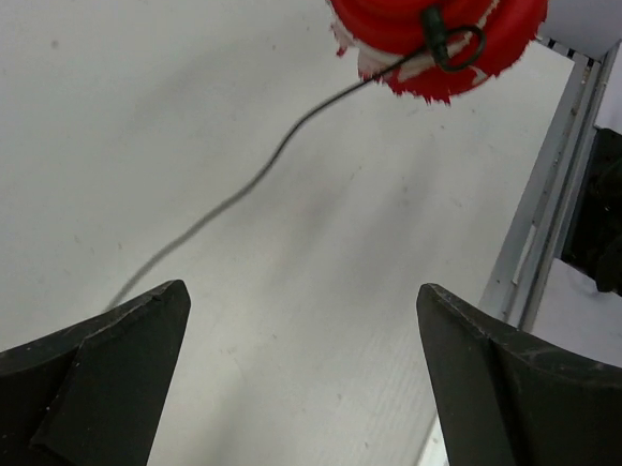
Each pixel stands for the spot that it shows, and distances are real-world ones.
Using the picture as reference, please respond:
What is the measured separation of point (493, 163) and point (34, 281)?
1.420ft

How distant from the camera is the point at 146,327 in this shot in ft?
0.381

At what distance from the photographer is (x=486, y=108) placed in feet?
1.577

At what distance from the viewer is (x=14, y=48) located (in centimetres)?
40.8

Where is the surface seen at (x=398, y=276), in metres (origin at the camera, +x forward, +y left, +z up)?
(0.361, -0.075, -0.038)

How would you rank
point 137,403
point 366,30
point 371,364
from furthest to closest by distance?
point 371,364 > point 366,30 > point 137,403

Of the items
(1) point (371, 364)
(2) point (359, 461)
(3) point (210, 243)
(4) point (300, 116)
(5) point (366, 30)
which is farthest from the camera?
(4) point (300, 116)

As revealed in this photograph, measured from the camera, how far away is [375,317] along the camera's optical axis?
13.39 inches

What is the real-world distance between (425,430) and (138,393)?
0.838 ft

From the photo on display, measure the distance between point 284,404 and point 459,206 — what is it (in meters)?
0.247

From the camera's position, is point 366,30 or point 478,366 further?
point 366,30

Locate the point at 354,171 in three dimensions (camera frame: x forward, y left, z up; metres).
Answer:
(0.407, -0.042, 0.058)

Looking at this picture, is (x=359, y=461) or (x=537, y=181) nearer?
(x=359, y=461)

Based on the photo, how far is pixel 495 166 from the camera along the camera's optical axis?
0.441 meters

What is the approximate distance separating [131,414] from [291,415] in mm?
209

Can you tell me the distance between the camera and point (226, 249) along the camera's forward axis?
34.7cm

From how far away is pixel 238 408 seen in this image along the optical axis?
0.958 feet

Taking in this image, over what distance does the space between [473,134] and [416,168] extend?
0.091 m

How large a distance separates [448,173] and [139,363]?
1.238ft

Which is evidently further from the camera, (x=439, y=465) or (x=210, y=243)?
(x=210, y=243)

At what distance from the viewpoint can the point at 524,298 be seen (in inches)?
14.69

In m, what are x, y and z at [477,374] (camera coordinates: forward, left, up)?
(0.093, -0.038, -0.032)

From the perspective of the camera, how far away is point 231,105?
1.379 feet
